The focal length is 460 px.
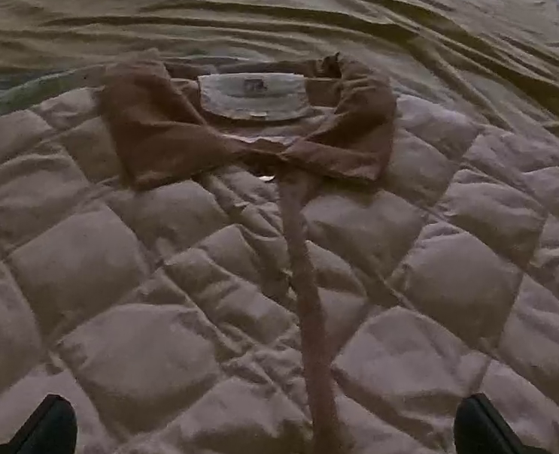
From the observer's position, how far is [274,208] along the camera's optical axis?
0.916 feet

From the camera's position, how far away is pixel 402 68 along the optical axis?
19.10 inches

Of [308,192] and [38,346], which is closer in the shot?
[38,346]

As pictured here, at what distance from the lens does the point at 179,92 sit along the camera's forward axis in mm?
337

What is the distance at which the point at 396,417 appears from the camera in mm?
188

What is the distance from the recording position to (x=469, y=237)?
0.273 meters

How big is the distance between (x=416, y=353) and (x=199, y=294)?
11.3cm

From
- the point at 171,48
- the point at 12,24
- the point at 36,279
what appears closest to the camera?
the point at 36,279

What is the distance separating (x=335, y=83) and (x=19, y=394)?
330 mm

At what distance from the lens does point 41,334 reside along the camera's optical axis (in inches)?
7.96

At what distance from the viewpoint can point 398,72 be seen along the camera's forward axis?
47.6cm

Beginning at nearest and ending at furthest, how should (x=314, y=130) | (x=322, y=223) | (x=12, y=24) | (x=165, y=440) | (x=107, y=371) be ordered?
(x=165, y=440)
(x=107, y=371)
(x=322, y=223)
(x=314, y=130)
(x=12, y=24)

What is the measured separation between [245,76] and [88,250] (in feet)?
0.707

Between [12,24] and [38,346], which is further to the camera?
[12,24]

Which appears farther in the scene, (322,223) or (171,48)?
(171,48)

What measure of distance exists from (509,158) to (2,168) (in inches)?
14.90

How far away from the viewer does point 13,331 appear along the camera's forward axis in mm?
200

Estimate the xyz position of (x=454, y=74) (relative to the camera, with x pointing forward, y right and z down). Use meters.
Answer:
(0.485, 0.199, -0.178)

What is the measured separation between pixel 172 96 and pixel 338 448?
26.5 cm

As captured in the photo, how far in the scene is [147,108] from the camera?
31.9cm

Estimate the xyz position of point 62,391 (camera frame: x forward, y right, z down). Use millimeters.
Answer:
(182, -97, 72)

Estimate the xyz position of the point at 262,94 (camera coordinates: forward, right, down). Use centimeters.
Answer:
(36.9, -1.3, -10.9)

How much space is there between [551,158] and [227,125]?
27.0cm
